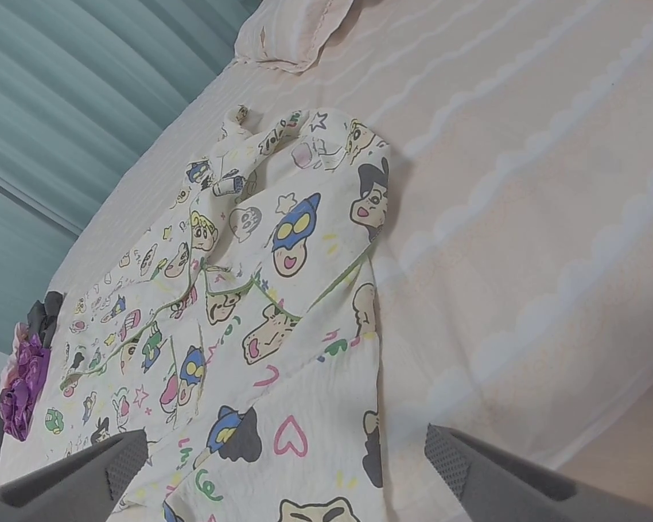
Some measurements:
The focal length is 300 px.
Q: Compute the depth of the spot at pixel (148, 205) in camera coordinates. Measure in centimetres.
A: ~58.3 cm
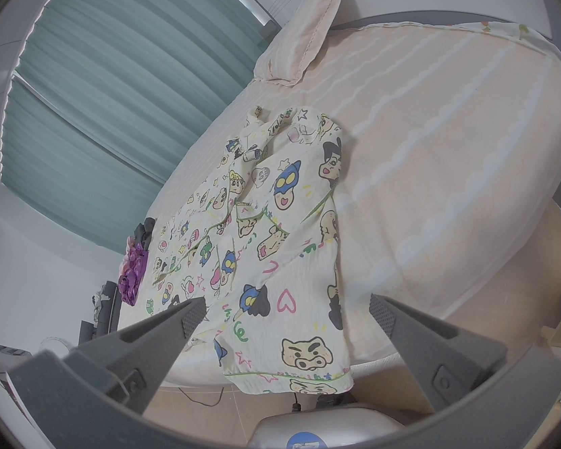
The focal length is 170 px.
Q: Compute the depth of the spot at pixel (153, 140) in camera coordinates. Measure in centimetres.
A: ~130.9 cm
